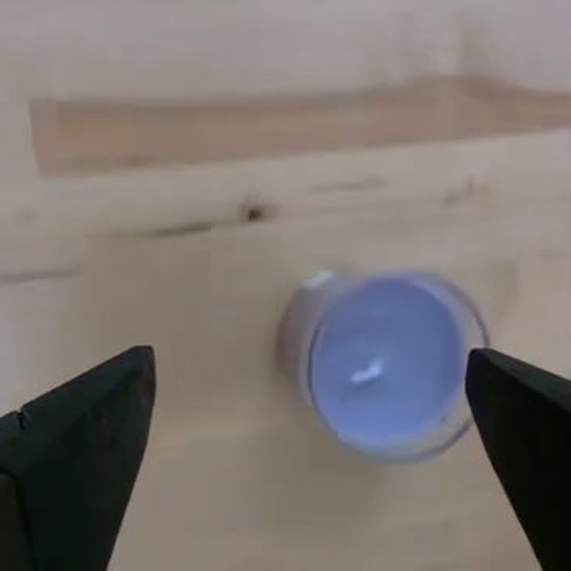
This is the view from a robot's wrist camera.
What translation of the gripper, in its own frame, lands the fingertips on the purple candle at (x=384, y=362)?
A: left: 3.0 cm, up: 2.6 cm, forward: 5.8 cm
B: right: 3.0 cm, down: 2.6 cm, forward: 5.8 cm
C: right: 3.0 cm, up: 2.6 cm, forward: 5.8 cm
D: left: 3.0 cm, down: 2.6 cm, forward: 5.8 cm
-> B: right: 3.0 cm, down: 2.6 cm, forward: 5.8 cm
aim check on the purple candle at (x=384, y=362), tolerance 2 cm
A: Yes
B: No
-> B: No
